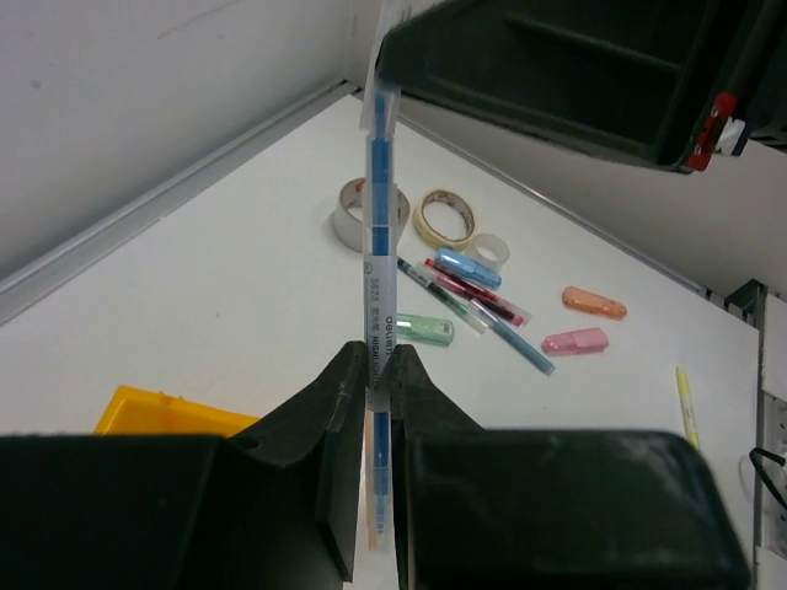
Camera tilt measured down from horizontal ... 51°
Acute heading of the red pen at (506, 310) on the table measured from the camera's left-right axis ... 26°
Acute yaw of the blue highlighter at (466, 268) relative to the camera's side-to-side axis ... 19°
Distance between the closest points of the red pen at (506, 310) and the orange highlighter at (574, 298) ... 6.0 centimetres
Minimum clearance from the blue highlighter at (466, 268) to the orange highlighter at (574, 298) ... 8.4 centimetres
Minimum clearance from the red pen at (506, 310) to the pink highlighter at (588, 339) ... 2.9 centimetres
